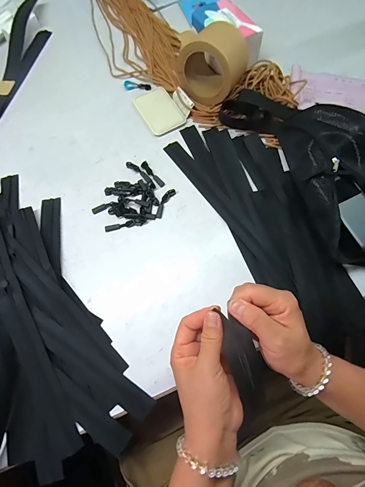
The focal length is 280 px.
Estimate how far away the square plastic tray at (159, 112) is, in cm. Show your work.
Edges: (146, 93), (172, 131)
Physical span ≈ 8.8 cm
Span in the image = sqrt((172 - 146)^2 + (131 - 93)^2) = 46 px
Depth = focal length * physical span / span in the image = 280 * 8.8 / 46 = 53.6 cm
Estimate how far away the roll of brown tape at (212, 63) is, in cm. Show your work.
Edges: (183, 89), (242, 35)
Physical span ≈ 14.3 cm
Span in the image = sqrt((242 - 183)^2 + (89 - 35)^2) = 80 px
Depth = focal length * physical span / span in the image = 280 * 14.3 / 80 = 50.0 cm
